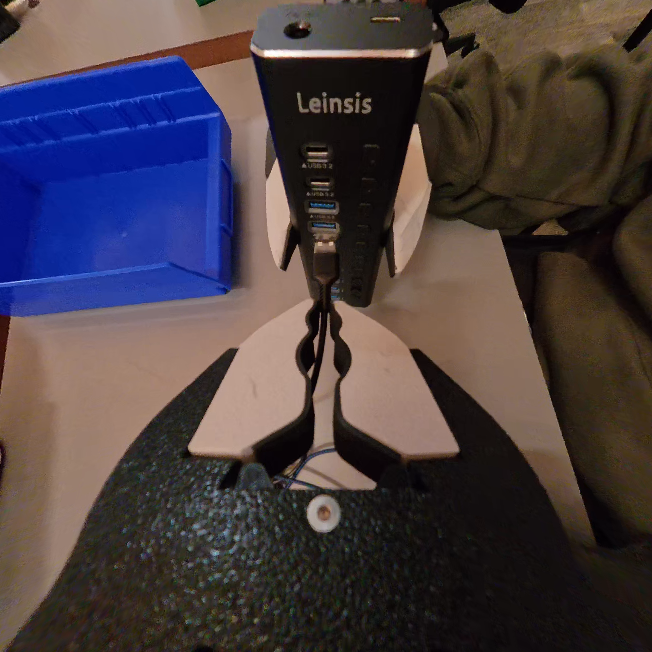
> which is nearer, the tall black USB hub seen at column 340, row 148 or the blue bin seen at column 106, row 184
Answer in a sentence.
Of the tall black USB hub seen at column 340, row 148 and the blue bin seen at column 106, row 184, nearest the camera position is the tall black USB hub.
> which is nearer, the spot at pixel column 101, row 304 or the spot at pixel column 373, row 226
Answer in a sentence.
Of the spot at pixel column 101, row 304 and the spot at pixel column 373, row 226, nearest the camera position is the spot at pixel column 373, row 226.
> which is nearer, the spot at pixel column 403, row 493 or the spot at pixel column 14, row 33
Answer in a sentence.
Of the spot at pixel column 403, row 493 and the spot at pixel column 14, row 33, nearest the camera position is the spot at pixel column 403, row 493.
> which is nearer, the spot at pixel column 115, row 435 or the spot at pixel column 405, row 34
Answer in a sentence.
Of the spot at pixel column 115, row 435 and the spot at pixel column 405, row 34, nearest the camera position is the spot at pixel column 405, row 34.
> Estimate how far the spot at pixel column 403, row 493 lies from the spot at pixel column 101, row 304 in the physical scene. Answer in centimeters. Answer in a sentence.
The segment joining the spot at pixel column 101, row 304 and the spot at pixel column 403, row 493 has a length of 36.8 cm.
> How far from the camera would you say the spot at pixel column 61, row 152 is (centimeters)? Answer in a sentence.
The distance between the lens and the spot at pixel column 61, row 152 is 33.1 cm.
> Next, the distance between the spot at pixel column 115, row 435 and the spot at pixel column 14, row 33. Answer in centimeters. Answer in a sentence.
The direct distance between the spot at pixel column 115, row 435 and the spot at pixel column 14, row 33 works out to 63.9 cm.
